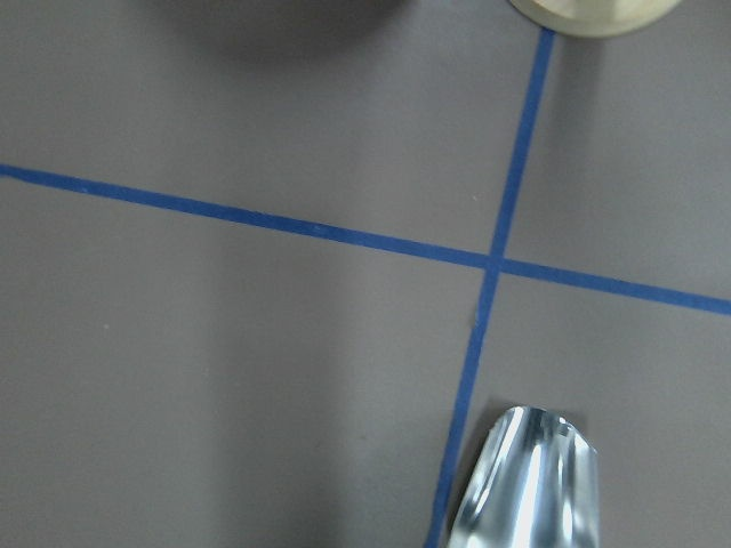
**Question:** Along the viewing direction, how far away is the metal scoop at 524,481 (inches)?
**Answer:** 13.8 in

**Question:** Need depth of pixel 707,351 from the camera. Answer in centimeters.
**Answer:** 35.8 cm

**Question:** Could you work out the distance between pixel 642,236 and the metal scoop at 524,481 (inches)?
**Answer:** 7.1 in

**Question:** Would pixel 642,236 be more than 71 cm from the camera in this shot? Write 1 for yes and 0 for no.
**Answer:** 0

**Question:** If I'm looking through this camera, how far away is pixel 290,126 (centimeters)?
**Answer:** 35.8 cm

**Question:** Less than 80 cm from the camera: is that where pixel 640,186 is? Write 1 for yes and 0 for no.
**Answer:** 1

